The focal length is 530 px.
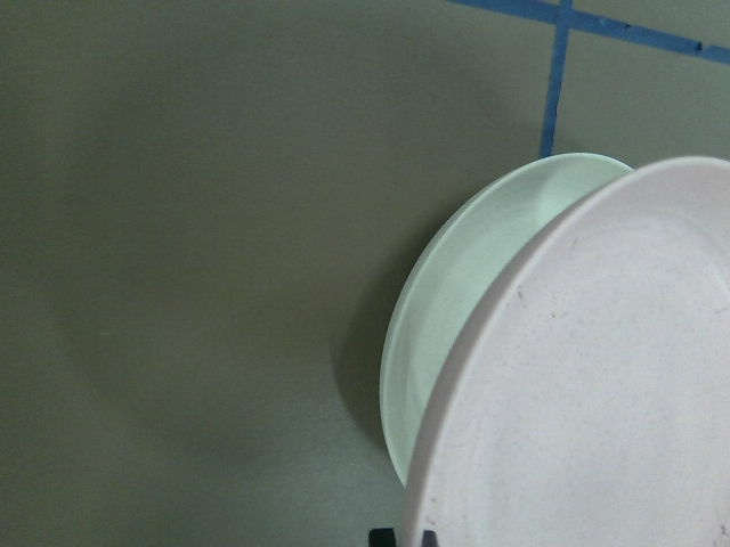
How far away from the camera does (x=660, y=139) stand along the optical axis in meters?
0.345

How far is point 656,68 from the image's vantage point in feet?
1.078

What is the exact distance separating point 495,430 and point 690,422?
4.31 inches

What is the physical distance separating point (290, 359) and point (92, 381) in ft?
0.280

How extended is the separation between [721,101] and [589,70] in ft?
0.441

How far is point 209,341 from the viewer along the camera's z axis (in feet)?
0.778

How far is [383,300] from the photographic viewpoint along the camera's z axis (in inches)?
10.81

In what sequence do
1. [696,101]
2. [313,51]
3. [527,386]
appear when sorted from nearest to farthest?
[527,386] → [313,51] → [696,101]

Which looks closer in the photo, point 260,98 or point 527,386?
point 527,386

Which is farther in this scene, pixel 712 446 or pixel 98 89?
pixel 712 446

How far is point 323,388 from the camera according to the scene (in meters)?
0.270

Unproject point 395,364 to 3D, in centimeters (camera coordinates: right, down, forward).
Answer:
(1.5, 4.3, 26.2)

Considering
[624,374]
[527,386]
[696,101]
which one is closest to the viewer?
[527,386]

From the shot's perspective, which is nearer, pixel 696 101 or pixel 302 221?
pixel 302 221

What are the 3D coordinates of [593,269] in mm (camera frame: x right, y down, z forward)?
(80, -3, 186)

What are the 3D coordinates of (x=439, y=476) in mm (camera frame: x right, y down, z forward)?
(22, 60, 158)

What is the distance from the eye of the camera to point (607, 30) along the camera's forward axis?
303mm

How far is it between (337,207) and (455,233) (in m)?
0.058

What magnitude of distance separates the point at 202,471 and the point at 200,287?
89mm

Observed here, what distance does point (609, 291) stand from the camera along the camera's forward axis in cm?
19.4

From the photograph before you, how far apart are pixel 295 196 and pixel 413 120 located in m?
0.070

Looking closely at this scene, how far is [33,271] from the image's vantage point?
0.199m

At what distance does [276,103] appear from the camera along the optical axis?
22.7 centimetres
